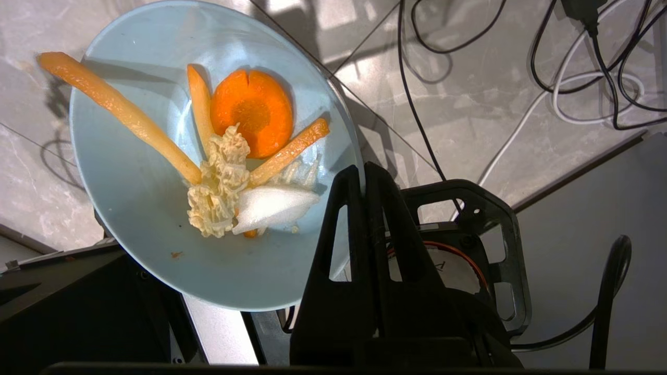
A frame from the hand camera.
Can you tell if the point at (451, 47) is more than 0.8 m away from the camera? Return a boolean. False
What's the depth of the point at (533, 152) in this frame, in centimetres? In this image, the depth of the point at (533, 152) is roughly 73.2 cm.
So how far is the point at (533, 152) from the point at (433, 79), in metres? The straight-line distance between the point at (533, 152) and the point at (433, 79) is 0.293 m.
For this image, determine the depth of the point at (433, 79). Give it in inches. The range from the camera to the point at (433, 79) is 25.4 in.
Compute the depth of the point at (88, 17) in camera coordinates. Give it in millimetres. Relative to the camera, the point at (88, 17) sits at a depth of 606 mm.
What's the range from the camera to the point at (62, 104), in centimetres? Measured from the camera, the point at (62, 104) is 71.2 cm away.
